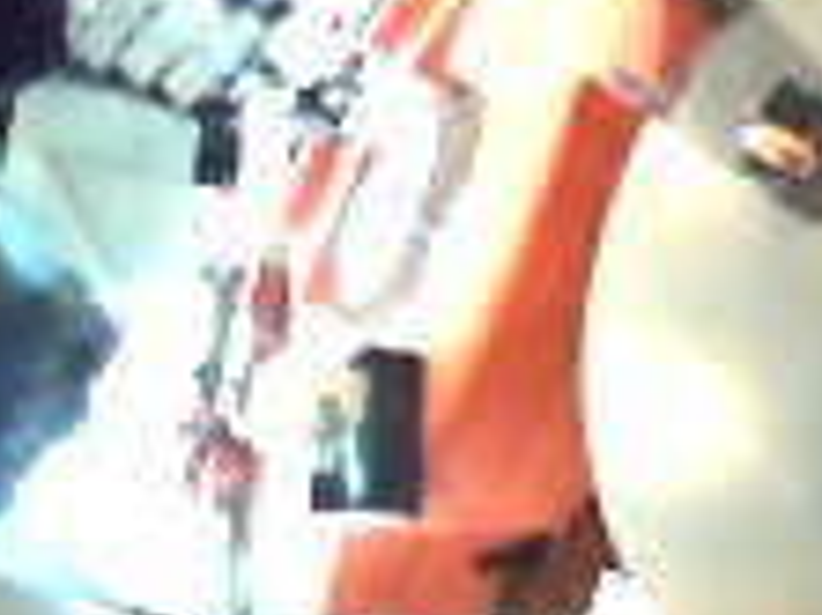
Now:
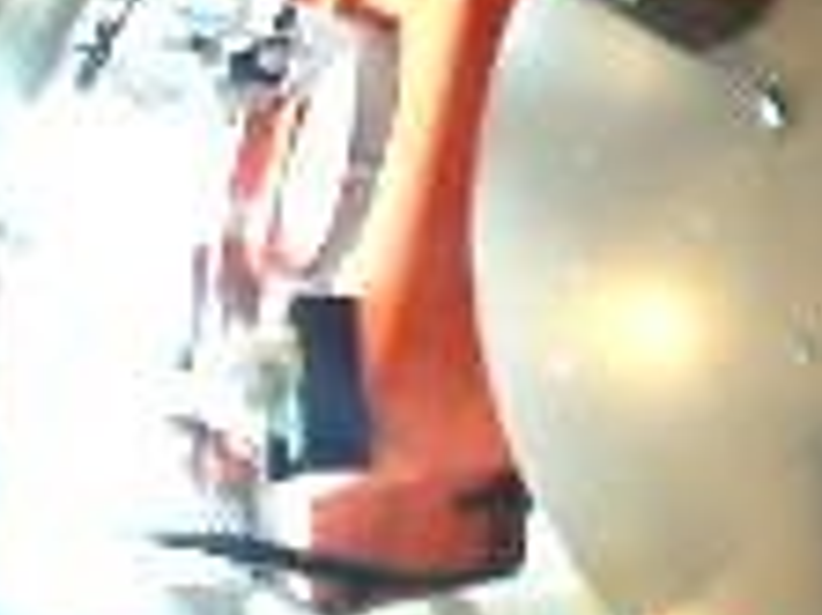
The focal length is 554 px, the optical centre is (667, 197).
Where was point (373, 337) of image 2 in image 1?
[437, 397]
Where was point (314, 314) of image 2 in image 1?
[385, 367]
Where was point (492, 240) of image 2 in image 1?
[607, 349]
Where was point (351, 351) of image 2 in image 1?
[416, 407]
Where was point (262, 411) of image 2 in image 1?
[315, 445]
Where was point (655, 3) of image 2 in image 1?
[787, 188]
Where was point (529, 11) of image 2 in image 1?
[659, 156]
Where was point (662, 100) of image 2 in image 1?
[776, 258]
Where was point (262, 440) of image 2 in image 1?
[302, 470]
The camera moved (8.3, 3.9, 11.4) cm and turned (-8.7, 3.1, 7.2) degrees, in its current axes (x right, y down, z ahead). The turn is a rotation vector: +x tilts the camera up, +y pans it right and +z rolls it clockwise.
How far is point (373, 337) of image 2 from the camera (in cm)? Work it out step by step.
In image 1: (437, 397)
Lens distortion: too large to triangulate
Estimated depth: about 98.9 cm
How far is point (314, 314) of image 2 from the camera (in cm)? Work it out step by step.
In image 1: (385, 367)
Lens distortion: too large to triangulate
Estimated depth: about 100.1 cm
